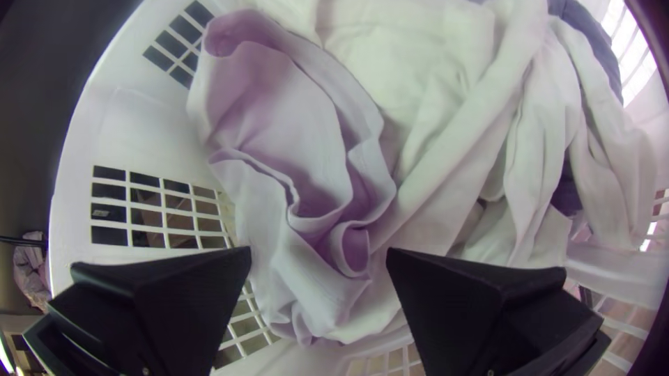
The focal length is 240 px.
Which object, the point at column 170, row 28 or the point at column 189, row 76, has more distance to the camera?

point at column 189, row 76

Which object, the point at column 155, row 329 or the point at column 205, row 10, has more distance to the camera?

point at column 205, row 10

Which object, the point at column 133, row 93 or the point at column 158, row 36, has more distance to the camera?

point at column 133, row 93

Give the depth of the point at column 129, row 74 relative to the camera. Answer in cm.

17.8

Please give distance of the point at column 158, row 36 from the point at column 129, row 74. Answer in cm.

5.2

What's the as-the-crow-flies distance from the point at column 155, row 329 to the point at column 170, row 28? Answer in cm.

26.4

